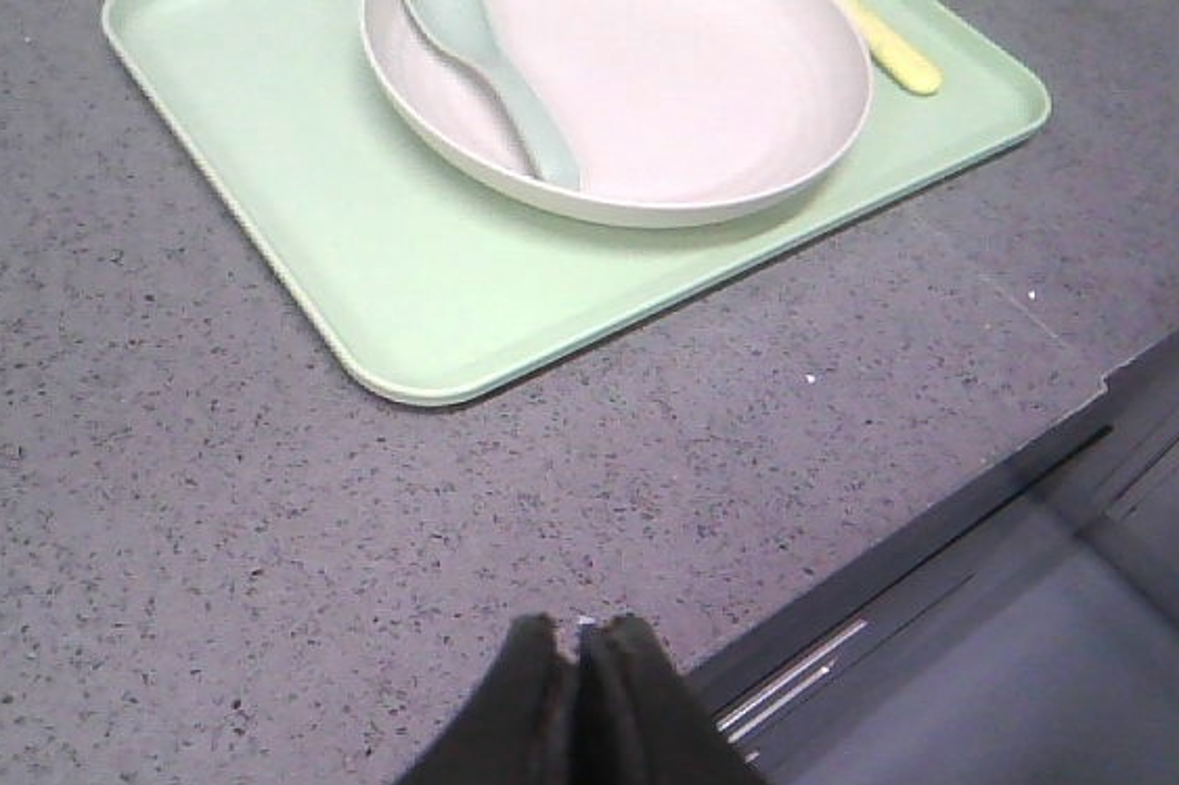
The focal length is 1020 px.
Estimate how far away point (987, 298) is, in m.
0.428
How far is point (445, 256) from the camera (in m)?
0.393
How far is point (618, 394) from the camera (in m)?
0.372
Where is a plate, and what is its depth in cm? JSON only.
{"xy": [702, 109], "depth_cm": 46.4}
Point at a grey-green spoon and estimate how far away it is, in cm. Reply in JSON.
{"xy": [543, 141], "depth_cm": 41.5}
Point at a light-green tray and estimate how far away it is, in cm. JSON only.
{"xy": [440, 287], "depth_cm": 38.4}
